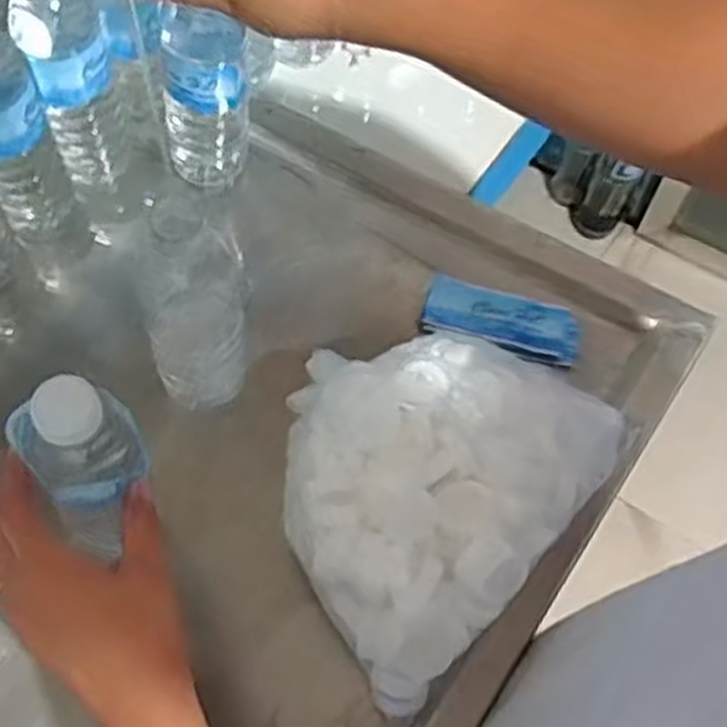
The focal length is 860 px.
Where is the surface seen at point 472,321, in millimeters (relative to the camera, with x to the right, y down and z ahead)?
(73, -26, 606)

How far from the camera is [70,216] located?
2.122 feet

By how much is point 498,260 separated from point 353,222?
0.366 ft

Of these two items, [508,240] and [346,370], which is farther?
[508,240]

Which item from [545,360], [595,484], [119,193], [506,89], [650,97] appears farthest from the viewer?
[119,193]

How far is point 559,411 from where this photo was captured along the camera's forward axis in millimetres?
488

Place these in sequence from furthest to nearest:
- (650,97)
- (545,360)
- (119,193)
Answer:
(119,193)
(545,360)
(650,97)

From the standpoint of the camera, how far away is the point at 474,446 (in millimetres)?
464

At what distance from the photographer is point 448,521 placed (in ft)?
1.532

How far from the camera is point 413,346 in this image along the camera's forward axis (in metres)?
0.492

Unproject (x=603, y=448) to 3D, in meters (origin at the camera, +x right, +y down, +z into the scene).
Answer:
(0.137, 0.051, 0.507)

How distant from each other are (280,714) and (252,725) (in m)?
0.018

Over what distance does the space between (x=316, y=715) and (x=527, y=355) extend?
10.79 inches

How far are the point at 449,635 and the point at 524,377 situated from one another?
0.477ft

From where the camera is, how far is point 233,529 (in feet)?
1.781

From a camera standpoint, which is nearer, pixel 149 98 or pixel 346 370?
pixel 346 370

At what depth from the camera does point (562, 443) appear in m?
0.490

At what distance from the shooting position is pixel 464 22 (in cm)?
44.4

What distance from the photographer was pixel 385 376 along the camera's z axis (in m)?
0.468

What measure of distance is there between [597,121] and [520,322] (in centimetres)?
19.5

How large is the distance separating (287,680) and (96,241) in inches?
14.83

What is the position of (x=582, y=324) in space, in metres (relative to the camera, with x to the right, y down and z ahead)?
(0.147, -0.024, 0.609)

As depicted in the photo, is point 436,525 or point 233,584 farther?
point 233,584
